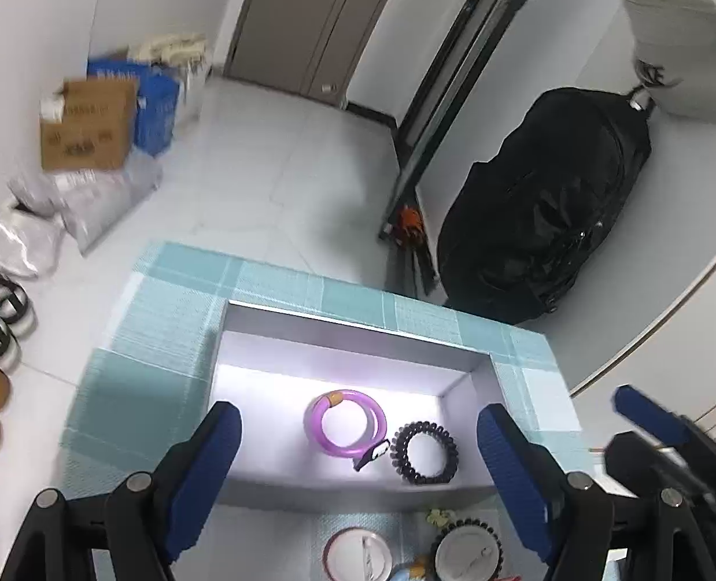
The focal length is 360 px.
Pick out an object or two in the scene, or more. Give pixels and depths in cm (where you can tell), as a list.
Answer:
- open grey box [352,341]: 21.8 cm
- round white badge [358,559]: 16.2 cm
- black coiled hair tie [424,452]
- purple ring bracelet [344,423]
- teal checked cloth [155,324]: 22.0 cm

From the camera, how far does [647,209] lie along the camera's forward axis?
393 millimetres

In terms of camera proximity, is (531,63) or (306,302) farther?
(531,63)

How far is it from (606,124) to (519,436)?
493 mm

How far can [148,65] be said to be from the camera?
2.548 ft

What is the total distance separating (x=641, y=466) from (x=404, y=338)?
15.7cm

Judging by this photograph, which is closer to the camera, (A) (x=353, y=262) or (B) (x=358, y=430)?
(B) (x=358, y=430)

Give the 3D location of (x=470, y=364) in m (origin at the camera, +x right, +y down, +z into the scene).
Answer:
(0.081, 0.052, 0.244)

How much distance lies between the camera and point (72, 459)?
13.4 cm

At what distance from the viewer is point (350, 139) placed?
183.1 centimetres

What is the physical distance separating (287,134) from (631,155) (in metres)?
1.523

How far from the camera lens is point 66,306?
1.950 ft

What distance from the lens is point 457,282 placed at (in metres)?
0.600

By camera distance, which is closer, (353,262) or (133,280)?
(133,280)

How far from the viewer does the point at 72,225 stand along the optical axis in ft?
2.175

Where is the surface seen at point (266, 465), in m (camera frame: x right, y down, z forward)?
(-0.054, 0.102, 0.187)

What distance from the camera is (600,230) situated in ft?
1.399

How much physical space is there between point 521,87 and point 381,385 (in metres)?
0.975
